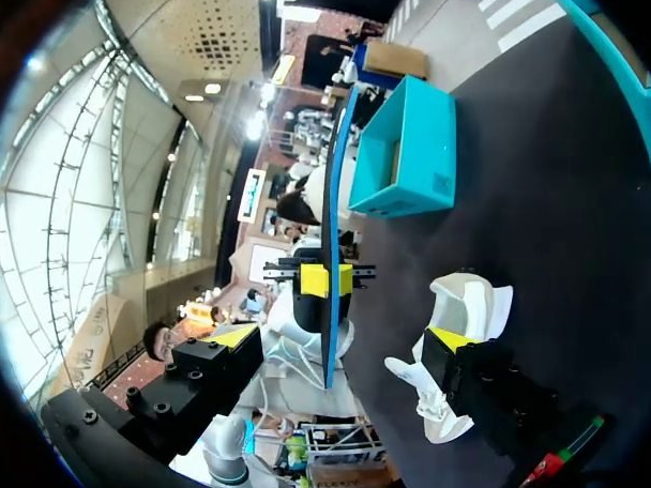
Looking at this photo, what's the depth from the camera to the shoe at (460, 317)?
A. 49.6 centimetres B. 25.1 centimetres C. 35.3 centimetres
B.
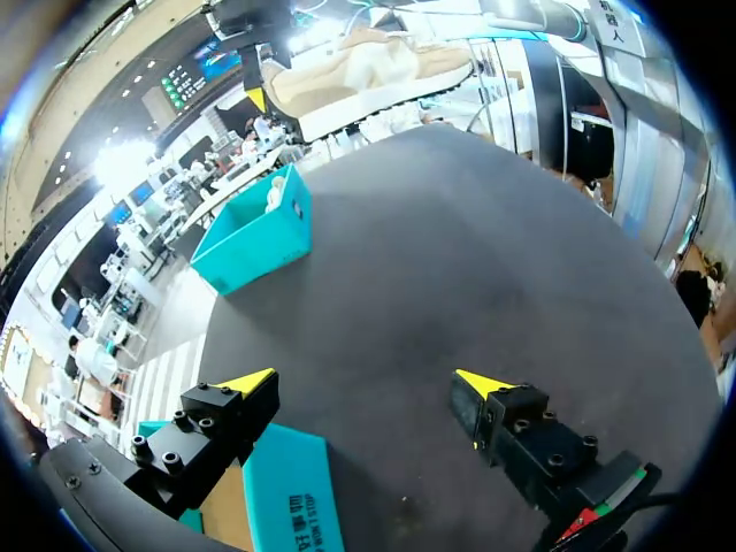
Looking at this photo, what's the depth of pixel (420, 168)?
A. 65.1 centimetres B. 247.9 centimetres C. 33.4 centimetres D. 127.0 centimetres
A.
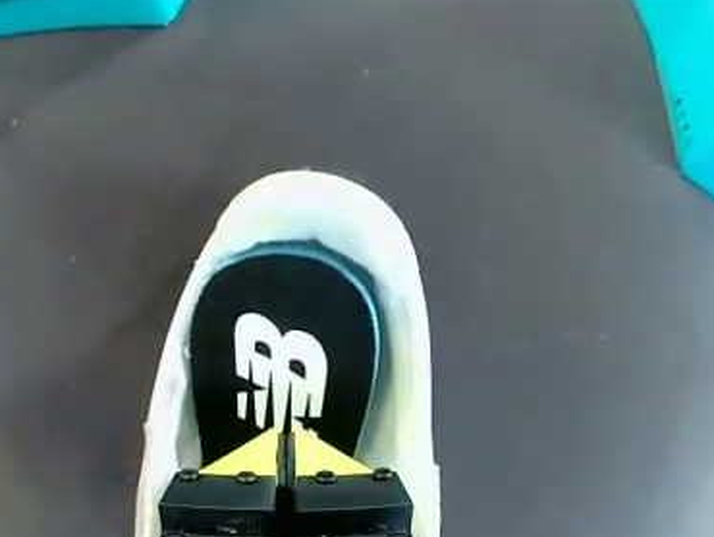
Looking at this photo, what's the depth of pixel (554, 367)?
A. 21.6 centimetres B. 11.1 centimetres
A.
